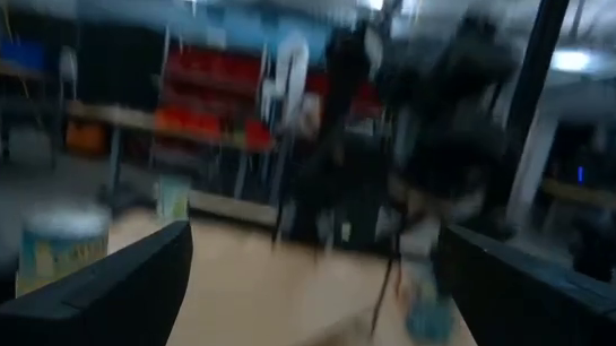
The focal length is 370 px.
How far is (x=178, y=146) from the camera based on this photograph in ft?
12.52

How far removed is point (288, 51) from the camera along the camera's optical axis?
9.704ft

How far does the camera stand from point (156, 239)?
8.8 cm

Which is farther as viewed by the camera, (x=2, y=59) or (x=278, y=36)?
(x=278, y=36)

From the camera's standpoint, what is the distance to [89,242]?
29.8cm

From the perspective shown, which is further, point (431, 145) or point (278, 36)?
point (278, 36)

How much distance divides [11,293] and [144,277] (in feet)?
0.42

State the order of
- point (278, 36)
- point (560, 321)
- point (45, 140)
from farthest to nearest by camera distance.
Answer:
point (278, 36) → point (45, 140) → point (560, 321)

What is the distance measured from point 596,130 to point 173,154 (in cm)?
507.8

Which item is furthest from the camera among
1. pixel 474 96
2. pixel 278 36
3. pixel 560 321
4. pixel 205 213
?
pixel 278 36

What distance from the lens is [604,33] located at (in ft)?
14.77

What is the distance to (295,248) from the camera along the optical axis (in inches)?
29.80

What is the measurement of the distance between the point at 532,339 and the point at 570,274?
16 millimetres

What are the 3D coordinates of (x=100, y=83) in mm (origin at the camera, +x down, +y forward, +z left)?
(-1057, 4183, 2448)

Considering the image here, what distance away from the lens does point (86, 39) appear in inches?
166.71

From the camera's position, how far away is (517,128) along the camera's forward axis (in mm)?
714

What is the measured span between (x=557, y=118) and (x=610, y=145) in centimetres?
68.7

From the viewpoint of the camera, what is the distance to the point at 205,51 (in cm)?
459.8

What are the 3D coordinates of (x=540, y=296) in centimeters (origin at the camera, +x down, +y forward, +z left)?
(2.5, 7.4, -4.6)

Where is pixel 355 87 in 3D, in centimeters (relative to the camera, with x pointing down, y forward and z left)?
(-15.1, 65.8, -8.3)

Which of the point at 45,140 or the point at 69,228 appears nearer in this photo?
the point at 69,228

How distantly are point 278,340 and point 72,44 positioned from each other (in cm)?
498.4

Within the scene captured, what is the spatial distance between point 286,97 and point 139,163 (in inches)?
74.92
